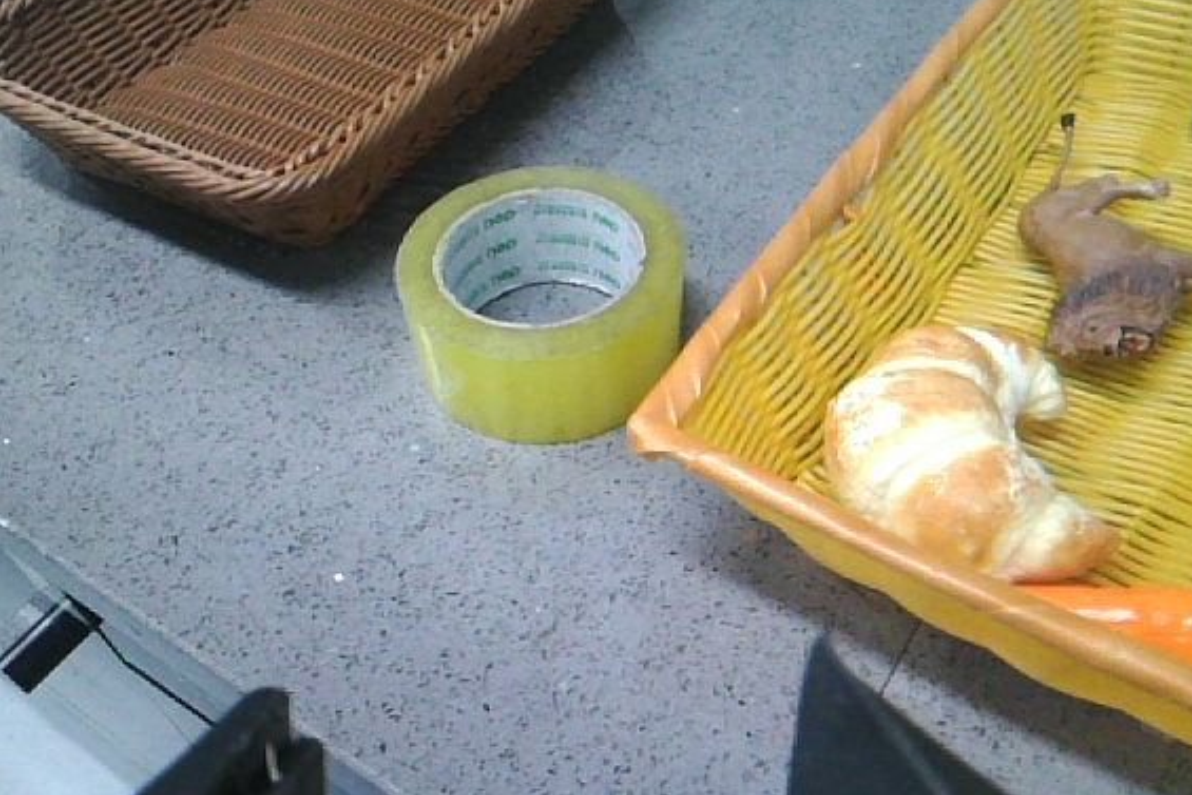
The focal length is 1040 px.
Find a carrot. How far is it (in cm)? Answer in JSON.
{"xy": [1165, 616], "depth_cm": 29.2}
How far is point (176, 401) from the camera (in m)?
0.43
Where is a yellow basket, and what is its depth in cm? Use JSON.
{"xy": [904, 241], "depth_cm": 40.5}
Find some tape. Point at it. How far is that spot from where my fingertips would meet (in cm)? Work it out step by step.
Where the fingertips would meet: pixel (555, 756), depth ≈ 11.7 cm
Tape: pixel (558, 380), depth ≈ 37.4 cm
Forward = object depth − fingertip depth = 37.4 − 11.7 = 25.7 cm
Right of the fingertips ≈ 0.7 cm
Down from the fingertips ≈ -6.5 cm
Straight-line distance = √(forward² + right² + down²) = √(25.7² + 0.7² + (-6.5)²) = 26.5 cm
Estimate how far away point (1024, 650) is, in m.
0.28
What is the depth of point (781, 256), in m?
0.36
